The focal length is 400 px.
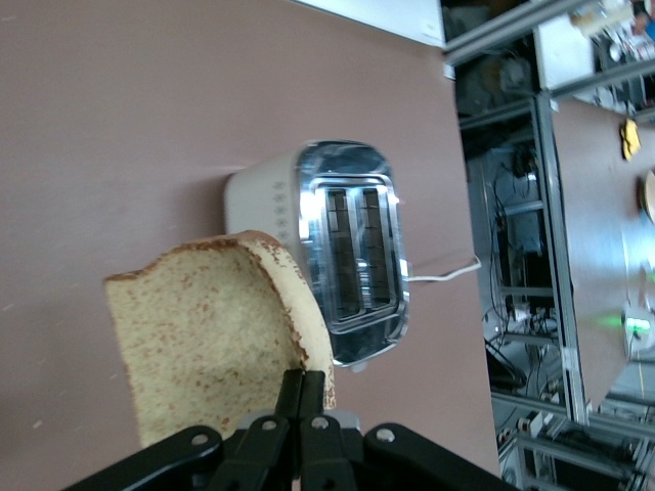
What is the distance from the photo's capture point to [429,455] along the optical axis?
100 mm

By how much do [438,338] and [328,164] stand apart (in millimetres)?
562

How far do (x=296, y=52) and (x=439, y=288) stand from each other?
544 mm

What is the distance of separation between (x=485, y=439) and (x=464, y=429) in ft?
0.35

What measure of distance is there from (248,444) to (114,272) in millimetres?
393

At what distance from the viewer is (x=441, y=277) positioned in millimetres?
842

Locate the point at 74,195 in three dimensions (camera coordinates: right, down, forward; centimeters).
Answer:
(-26.9, -5.4, 41.2)

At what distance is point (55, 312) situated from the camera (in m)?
0.40

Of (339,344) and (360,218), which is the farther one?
(360,218)

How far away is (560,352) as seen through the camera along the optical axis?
1.48 metres

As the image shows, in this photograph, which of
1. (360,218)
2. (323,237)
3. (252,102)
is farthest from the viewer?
(252,102)

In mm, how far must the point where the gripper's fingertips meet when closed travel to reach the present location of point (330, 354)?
18

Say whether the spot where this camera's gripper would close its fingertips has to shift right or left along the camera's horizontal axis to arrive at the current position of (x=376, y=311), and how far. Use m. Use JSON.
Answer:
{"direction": "right", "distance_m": 0.063}

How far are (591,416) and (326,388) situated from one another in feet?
5.68

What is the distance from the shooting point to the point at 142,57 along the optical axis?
1.535ft

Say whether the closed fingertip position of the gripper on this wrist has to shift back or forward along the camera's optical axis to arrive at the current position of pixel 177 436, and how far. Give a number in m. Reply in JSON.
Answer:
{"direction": "back", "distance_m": 0.054}

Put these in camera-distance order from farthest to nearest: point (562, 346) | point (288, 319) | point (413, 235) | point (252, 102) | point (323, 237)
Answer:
1. point (562, 346)
2. point (413, 235)
3. point (252, 102)
4. point (323, 237)
5. point (288, 319)

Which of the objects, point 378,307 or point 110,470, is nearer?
point 110,470

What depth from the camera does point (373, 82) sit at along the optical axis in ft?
2.46

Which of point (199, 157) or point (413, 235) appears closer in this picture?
point (199, 157)

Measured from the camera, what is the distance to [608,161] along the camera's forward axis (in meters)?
1.81

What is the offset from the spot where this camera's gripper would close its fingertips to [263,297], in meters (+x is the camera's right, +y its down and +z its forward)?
(-0.018, -0.038, 0.009)

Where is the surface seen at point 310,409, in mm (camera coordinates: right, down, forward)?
(-6, 52, 127)

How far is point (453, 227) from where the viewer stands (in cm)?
90.7

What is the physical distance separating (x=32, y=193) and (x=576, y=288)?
161.4cm

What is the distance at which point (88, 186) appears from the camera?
1.385ft

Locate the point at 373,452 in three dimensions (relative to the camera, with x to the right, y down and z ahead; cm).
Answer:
(1.2, 5.5, 10.6)
